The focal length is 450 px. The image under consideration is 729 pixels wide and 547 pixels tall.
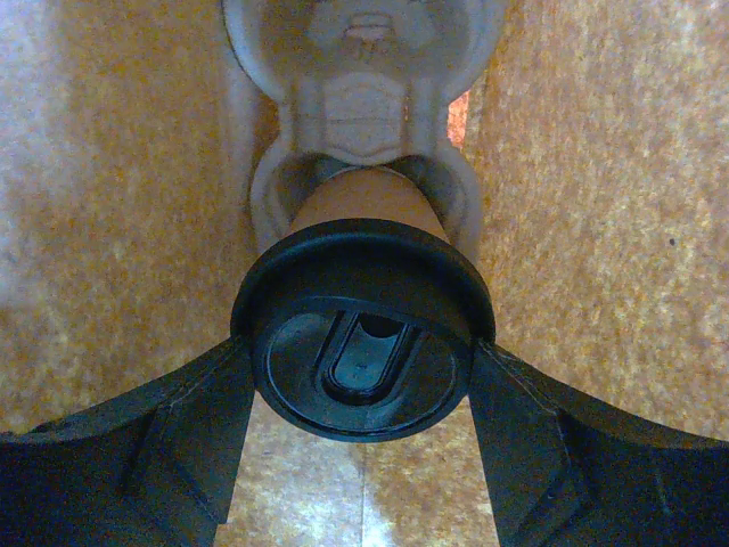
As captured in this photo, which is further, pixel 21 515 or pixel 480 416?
pixel 480 416

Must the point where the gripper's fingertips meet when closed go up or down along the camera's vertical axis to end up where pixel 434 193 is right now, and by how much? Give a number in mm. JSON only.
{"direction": "up", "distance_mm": 59}

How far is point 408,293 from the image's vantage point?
121 millimetres

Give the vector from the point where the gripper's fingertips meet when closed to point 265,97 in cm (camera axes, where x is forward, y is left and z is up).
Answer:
(7.1, 4.4, 10.5)

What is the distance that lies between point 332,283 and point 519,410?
0.06 meters

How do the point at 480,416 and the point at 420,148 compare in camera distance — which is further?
the point at 420,148

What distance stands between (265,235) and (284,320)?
0.426 feet

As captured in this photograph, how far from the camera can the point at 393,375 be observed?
138 mm

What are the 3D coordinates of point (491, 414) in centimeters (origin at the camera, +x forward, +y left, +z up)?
(10.8, -3.1, -3.4)

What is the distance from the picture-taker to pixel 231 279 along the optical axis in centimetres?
24.4

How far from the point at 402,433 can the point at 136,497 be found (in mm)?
101

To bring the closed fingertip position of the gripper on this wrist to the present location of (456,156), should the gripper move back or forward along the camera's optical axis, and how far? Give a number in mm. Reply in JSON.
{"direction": "forward", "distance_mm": 63}

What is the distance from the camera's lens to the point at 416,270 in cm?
12.9

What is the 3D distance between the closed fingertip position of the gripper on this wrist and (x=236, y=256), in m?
0.12

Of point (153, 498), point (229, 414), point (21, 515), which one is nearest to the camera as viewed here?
point (21, 515)

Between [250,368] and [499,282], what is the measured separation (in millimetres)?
154

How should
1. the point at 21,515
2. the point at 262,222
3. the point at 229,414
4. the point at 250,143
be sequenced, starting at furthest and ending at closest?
the point at 262,222 → the point at 250,143 → the point at 229,414 → the point at 21,515

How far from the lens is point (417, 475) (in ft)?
0.83

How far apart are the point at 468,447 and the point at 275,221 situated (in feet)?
0.57

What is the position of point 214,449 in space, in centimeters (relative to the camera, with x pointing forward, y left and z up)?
(9.9, 3.3, -3.9)

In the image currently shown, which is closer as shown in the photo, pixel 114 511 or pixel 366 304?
pixel 114 511

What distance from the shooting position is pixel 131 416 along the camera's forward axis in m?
0.08

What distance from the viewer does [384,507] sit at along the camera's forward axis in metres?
0.25

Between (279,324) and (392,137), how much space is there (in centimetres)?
12.5

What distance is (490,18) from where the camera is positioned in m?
0.19

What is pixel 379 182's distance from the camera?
0.20 m

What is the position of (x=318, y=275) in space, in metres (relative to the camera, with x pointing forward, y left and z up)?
(0.124, 0.012, -0.001)
